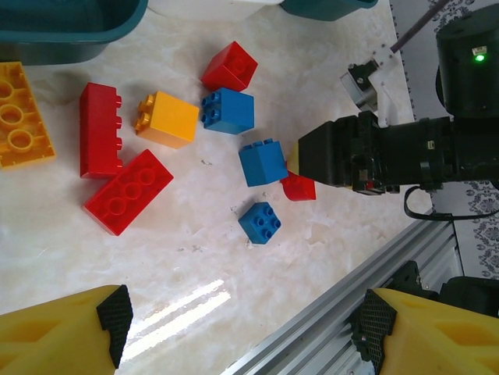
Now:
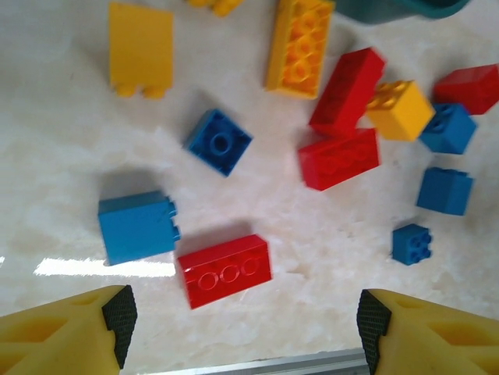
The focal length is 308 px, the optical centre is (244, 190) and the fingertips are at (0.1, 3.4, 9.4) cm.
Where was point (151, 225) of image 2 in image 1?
out of view
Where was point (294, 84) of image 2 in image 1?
[25, 153]
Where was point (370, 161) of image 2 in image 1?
[162, 178]
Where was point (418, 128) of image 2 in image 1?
[190, 128]
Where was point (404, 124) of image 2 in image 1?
[170, 132]
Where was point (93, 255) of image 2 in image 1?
out of view
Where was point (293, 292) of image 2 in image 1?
[164, 332]
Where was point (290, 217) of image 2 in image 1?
[116, 269]
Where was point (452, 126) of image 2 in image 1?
[226, 110]
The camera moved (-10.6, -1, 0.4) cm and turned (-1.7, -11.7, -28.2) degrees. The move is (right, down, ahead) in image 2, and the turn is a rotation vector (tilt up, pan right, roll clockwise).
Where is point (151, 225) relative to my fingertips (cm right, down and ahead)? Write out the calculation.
In image 1: out of view, so can't triangulate
Estimated depth ≈ 17.6 cm
Right of the camera = (x - centre x) × depth / focal length = (151 - 244) × 17.6 / 308 = -5.3 cm
Down from the camera = (y - centre y) × depth / focal length = (225 - 190) × 17.6 / 308 = 2.0 cm
Offset = (right, down, depth) - fingertips = (-5.3, 2.0, 17.6) - (0.1, 3.4, 9.4) = (-5.4, -1.4, 8.2) cm
Would the fingertips close on that exact spot? no
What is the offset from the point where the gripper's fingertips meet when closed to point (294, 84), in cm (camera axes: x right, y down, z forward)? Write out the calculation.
In image 1: (25, 153)
Lens distortion: small
Without the rotation = (25, 153) rotated by (1.7, 11.7, 28.2) degrees = (145, 73)
Shift in x = 145 - 294 = -149 px
Pixels from centre = 145 - 244 = -99 px
Depth = (focal length × move right - pixels from centre × move ahead) / shift = (308 × (-10.6) - (-99) × 0.4) / (-149) = (-3264.8 - (-39.6)) / (-149) = -3225.2 / (-149) = 21.6 cm
Right of the camera = (x - centre x) × depth / focal length = (294 - 244) × 21.6 / 308 = 3.5 cm
Down from the camera = (y - centre y) × depth / focal length = (84 - 190) × 21.6 / 308 = -7.4 cm
Offset = (right, down, depth) - fingertips = (3.5, -7.4, 21.6) - (0.1, 3.4, 9.4) = (3.4, -10.8, 12.2) cm
Would the fingertips close on that exact spot? no
